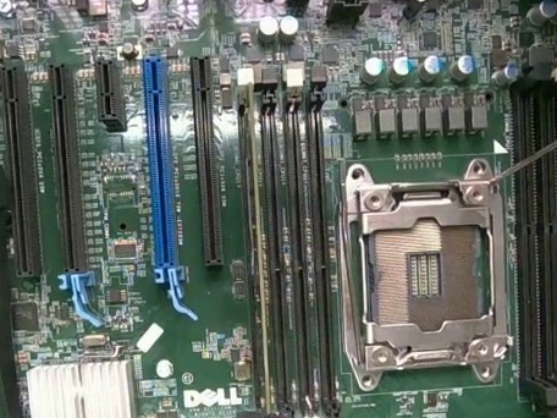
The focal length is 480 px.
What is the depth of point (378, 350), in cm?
21.8
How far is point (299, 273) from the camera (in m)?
0.220
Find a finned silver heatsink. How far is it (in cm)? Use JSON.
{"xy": [83, 410], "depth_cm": 21.4}
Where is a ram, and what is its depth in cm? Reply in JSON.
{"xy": [257, 262], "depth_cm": 21.6}
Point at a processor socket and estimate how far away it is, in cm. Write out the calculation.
Position in the image: (425, 267)
Edges: (418, 183), (429, 366)
Apparent size = sqrt((429 - 418)**2 + (366 - 183)**2) = 183 px
Physical size ~ 8.4 cm
Distance from the camera = focal length * physical size / apparent size = 480 * 8.4 / 183 = 22.0 cm
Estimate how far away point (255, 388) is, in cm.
22.2
